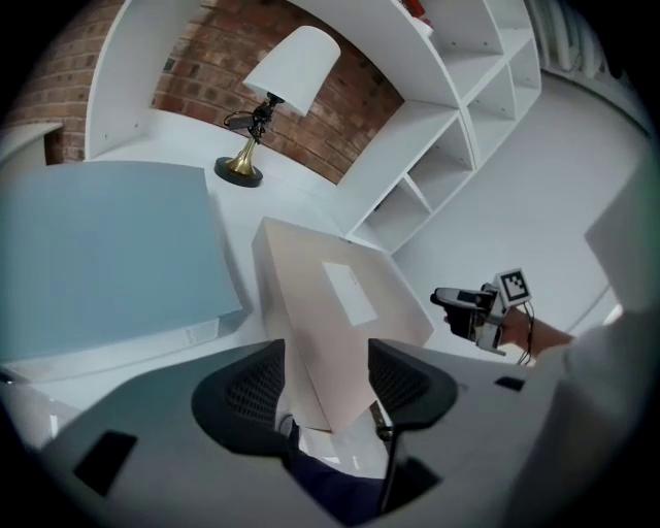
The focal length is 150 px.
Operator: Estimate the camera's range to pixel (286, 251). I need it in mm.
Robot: Along the camera's viewing axis, pixel (286, 251) is 175 millimetres out.
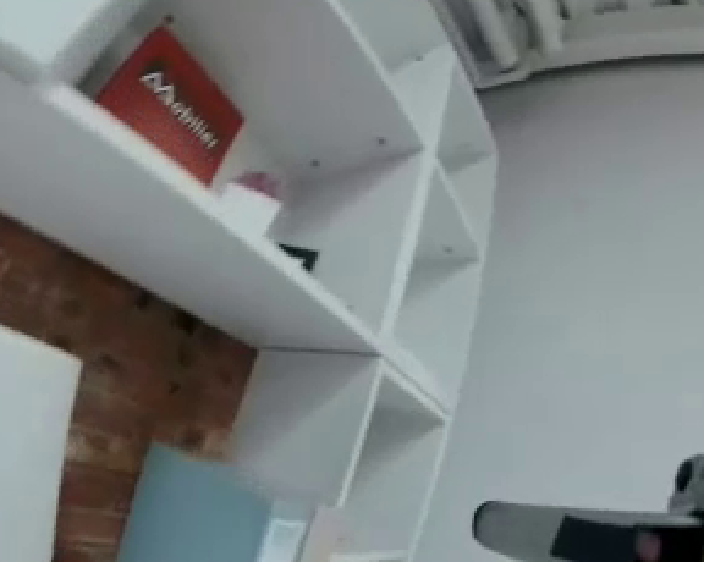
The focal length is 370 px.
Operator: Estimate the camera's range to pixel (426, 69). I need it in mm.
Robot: Along the camera's viewing axis, pixel (426, 69) is 709 millimetres out.
